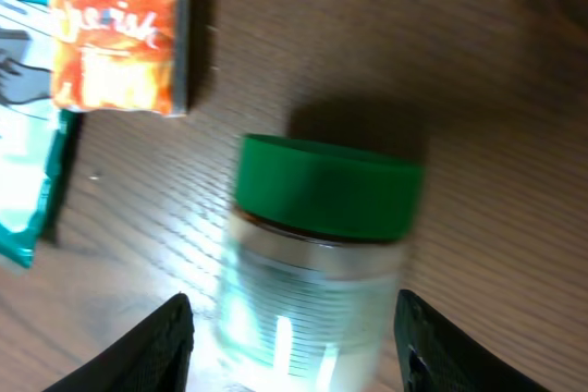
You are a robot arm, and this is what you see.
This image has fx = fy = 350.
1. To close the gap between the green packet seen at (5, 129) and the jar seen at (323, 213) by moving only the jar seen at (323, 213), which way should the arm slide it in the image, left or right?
Left
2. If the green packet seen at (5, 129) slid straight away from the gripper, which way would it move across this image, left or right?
Left
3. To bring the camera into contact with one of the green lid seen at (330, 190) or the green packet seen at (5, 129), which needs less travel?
The green lid
